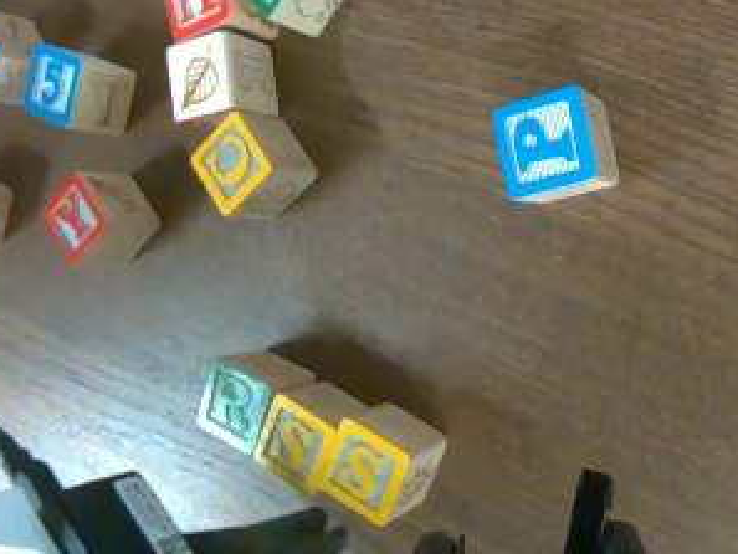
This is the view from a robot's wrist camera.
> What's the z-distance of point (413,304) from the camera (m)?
It's 0.313 m away.
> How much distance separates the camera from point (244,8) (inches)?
Point (244,8) sits about 12.7 in away.
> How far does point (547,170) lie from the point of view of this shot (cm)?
Depth: 25.1 cm.
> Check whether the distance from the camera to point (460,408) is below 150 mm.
No
